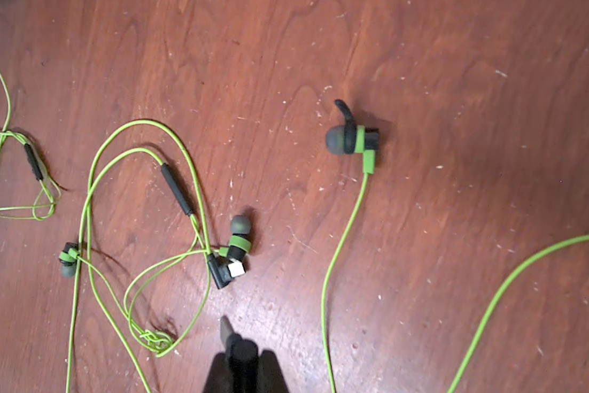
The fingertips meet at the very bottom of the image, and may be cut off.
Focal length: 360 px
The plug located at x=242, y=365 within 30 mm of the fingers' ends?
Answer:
yes
